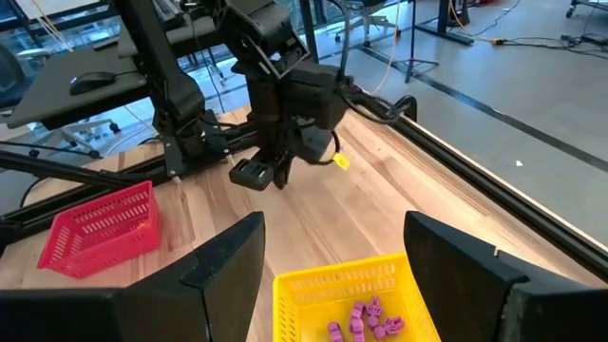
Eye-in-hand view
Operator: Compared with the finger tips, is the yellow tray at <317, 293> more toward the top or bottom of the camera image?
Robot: bottom
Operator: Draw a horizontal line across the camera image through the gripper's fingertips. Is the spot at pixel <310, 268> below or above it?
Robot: below
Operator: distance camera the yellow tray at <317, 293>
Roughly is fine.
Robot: around 0.35 m
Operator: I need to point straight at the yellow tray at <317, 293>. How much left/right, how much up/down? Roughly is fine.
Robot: left by 0.00 m, then down by 0.20 m
